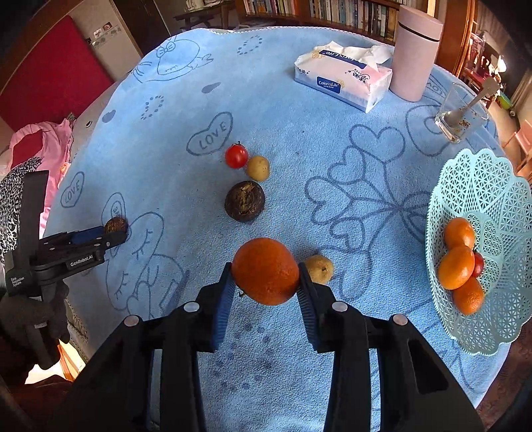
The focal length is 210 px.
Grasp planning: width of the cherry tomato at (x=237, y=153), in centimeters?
2.6 centimeters
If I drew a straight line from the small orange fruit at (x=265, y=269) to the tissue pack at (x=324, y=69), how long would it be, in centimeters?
26.2 centimeters
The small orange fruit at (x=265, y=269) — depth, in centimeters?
10.2 centimeters
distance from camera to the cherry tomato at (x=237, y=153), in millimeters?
213 millimeters
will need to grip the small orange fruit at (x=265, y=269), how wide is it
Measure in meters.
0.039 meters
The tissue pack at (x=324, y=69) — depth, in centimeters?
21.2 centimeters
